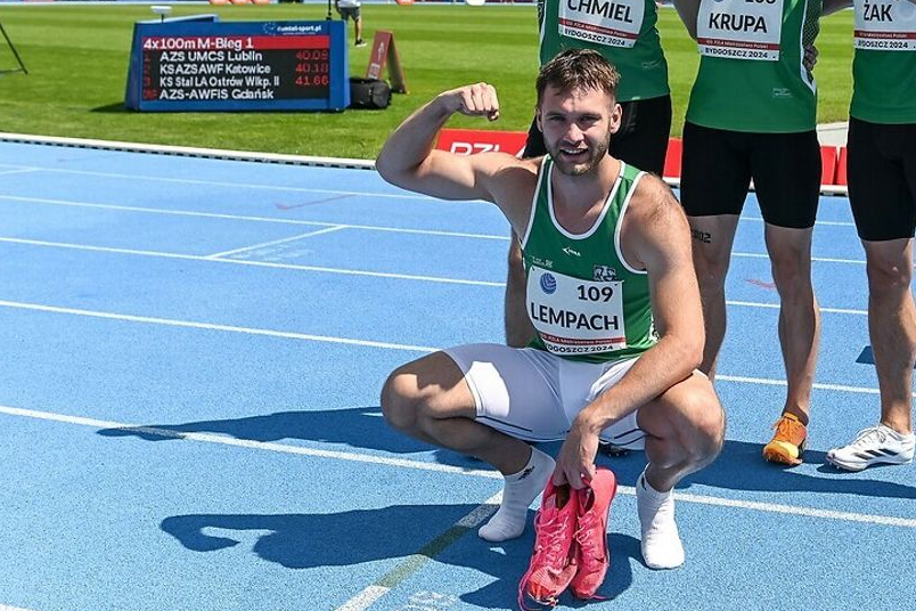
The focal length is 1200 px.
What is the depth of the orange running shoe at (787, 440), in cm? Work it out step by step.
Edge pixels: (798, 416), (774, 464)
Actual size parallel to the image plane ≈ 19.6 cm
Apparent size = √((798 − 774)² + (464 − 416)²) = 54 px
Distance = focal length × actual size / apparent size = 1200 × 19.6 / 54 = 435.6 cm
